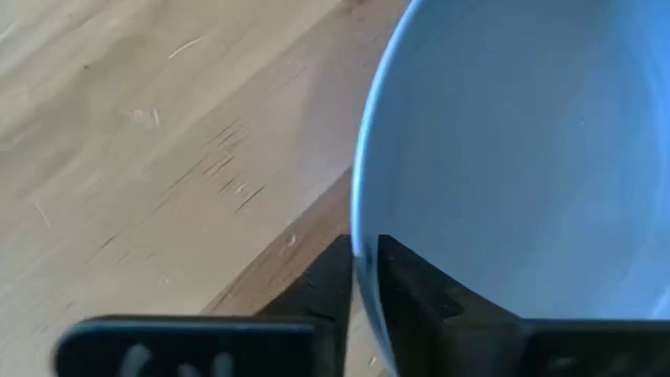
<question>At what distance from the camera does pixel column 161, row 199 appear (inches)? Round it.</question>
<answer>4</answer>
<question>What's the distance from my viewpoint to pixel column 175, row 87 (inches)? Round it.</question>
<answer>4</answer>
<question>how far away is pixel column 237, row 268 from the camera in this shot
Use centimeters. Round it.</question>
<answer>11</answer>
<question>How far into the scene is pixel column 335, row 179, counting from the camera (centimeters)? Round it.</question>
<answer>12</answer>
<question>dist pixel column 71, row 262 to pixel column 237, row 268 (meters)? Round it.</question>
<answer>0.05</answer>
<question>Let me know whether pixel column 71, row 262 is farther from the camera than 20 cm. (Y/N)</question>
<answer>N</answer>
